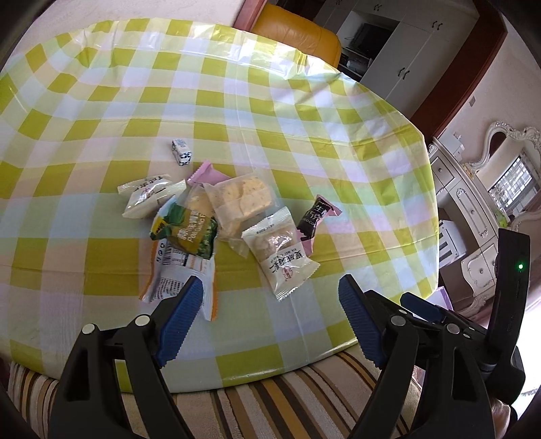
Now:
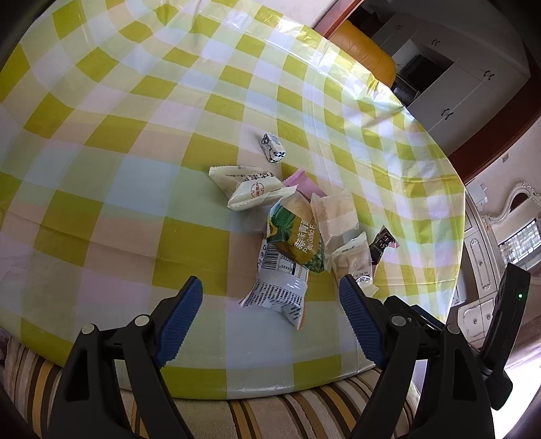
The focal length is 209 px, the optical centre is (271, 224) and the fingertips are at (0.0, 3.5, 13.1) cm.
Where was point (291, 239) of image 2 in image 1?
[174, 231]
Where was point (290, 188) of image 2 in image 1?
[181, 184]
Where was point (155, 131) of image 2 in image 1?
[81, 169]
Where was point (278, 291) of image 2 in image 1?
[170, 284]
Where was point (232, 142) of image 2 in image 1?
[145, 158]
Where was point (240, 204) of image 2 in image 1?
[130, 212]
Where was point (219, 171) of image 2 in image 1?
[126, 187]
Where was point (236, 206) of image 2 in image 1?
[127, 214]
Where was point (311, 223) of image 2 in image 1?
[208, 212]
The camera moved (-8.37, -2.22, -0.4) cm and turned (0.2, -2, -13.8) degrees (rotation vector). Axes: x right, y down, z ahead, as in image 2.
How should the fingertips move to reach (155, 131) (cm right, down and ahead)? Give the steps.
In image 1: (81, 169)
Lens distortion: too large to triangulate
Estimated depth ≈ 18.6 cm
Right of the camera ≈ -12.7 cm
Down from the camera ≈ -10.2 cm
Offset = (right, down, depth) − fingertips = (-12.7, -10.2, 18.6) − (0.0, 3.5, 13.1) = (-12.7, -13.7, 5.5) cm
Between the fingers? no
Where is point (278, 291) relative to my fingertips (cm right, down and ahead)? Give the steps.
In image 1: (170, 284)
Lens distortion: too large to triangulate
Estimated depth ≈ 14.6 cm
Right of the camera ≈ 0.5 cm
Down from the camera ≈ 4.9 cm
Offset = (right, down, depth) − fingertips = (0.5, 4.9, 14.6) − (0.0, 3.5, 13.1) = (0.5, 1.4, 1.5) cm
Between the fingers? maybe
